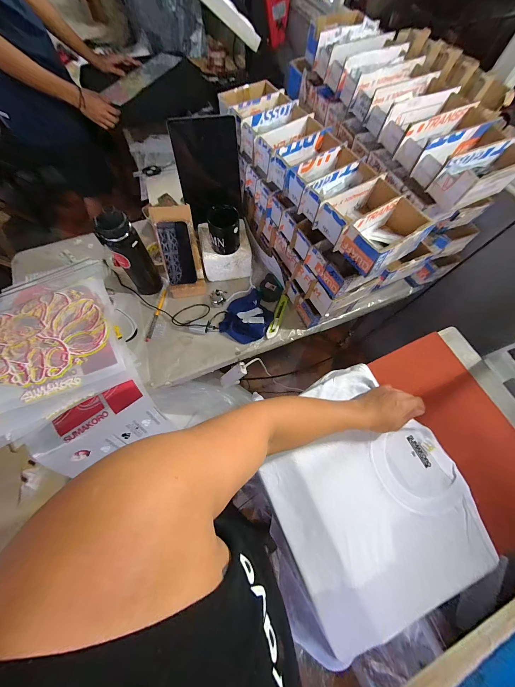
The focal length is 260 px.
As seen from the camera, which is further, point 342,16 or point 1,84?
point 1,84

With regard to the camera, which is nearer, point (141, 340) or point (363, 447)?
point (363, 447)

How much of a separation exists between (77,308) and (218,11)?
1.17m

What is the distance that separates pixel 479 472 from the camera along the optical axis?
528 mm

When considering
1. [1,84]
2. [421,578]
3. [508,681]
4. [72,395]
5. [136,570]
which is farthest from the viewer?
[1,84]

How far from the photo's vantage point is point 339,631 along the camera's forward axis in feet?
1.38

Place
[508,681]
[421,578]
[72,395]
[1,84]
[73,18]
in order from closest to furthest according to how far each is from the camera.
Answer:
1. [508,681]
2. [421,578]
3. [72,395]
4. [1,84]
5. [73,18]

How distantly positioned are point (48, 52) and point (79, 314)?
38.58 inches

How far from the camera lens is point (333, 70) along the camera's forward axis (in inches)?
25.44

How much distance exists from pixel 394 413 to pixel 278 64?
1.72m

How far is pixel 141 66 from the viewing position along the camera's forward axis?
116.9 cm

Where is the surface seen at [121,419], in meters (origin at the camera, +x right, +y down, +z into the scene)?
(-0.342, 0.190, 0.642)

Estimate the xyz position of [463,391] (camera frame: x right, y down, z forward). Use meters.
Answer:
(0.455, 0.106, 0.567)

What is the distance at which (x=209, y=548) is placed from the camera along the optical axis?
18.8 centimetres

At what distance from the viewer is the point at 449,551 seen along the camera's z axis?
46.0cm

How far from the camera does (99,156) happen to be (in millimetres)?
1490

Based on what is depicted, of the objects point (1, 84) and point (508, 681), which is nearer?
point (508, 681)

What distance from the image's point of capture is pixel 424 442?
0.51 meters

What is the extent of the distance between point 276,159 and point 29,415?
81.2 centimetres

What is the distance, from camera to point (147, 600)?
13.7 centimetres

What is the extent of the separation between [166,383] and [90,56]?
4.996ft

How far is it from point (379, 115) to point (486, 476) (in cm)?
82.0

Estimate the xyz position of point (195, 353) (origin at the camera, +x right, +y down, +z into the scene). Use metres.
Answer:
(-0.178, 0.029, 0.735)
